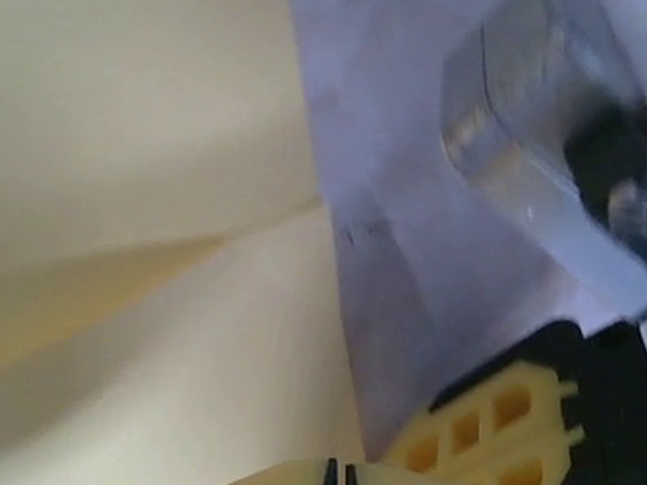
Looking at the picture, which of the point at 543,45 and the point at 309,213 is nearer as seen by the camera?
the point at 543,45

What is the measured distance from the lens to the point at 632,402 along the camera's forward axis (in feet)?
0.415

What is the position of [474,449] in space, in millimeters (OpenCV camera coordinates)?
(29, 40, 147)

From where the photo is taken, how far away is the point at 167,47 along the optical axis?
0.428ft

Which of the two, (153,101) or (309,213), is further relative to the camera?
(309,213)

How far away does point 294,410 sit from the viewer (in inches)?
6.16

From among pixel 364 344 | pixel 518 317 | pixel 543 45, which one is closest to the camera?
pixel 543 45

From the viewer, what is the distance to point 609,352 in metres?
0.139

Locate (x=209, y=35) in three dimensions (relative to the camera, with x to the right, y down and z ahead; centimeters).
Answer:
(-2.0, -3.7, 13.6)

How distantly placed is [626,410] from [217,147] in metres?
0.084

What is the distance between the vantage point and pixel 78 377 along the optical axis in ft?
0.410

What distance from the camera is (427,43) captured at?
0.174 m

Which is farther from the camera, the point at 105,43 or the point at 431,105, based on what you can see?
the point at 431,105

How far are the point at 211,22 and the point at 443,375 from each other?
0.102 meters

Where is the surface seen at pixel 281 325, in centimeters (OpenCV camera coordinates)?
(-0.8, 1.6, 15.2)

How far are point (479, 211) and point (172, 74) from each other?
0.092 meters

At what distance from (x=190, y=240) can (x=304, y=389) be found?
0.042 meters

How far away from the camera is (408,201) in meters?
0.175

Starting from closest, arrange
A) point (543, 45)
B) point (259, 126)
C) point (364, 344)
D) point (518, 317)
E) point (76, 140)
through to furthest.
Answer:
1. point (543, 45)
2. point (76, 140)
3. point (259, 126)
4. point (364, 344)
5. point (518, 317)

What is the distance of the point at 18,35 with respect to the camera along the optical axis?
114mm

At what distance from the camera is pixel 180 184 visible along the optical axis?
0.442ft

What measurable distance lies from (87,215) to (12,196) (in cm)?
1.2
